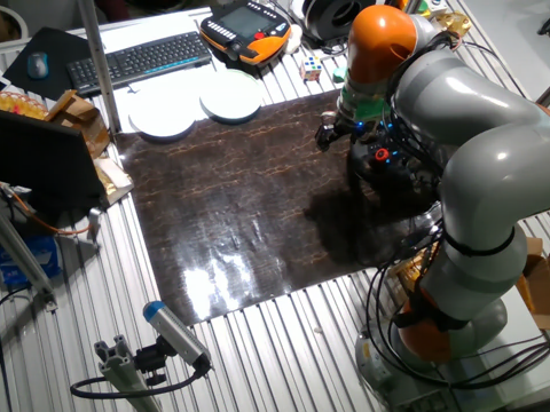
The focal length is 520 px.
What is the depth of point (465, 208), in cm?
72.9
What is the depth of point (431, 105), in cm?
83.3
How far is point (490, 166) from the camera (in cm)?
70.0
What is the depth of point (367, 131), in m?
1.305
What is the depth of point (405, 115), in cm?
89.5
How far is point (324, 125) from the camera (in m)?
1.234
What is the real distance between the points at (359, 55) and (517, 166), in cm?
41.3
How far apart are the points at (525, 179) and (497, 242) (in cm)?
11.7
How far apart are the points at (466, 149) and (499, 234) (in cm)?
13.4
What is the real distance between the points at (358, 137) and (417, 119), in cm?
46.2
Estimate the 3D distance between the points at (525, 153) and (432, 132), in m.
0.179
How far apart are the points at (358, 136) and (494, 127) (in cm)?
53.5
